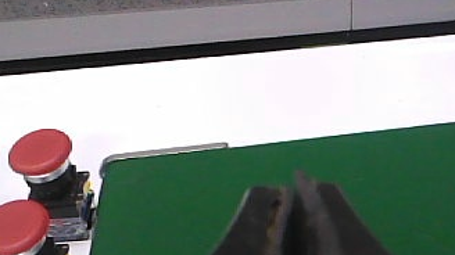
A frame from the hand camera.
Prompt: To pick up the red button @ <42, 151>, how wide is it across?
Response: I'd estimate 37 millimeters.

